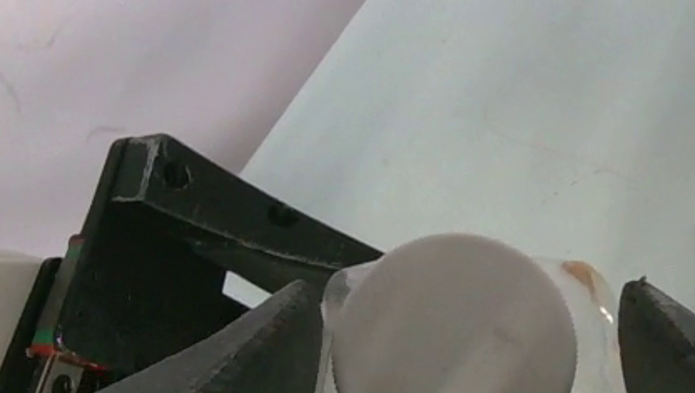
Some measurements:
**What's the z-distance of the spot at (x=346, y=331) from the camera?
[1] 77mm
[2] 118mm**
[2]

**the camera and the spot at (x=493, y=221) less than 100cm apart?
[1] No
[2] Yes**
[2]

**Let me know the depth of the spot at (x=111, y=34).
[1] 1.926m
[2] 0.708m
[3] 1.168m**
[2]

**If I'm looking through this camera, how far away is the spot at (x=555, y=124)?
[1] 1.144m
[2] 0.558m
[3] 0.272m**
[2]

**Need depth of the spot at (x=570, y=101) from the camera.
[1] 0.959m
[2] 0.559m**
[2]

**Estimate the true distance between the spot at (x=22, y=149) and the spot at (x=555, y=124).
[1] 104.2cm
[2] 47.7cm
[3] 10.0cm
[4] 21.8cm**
[2]

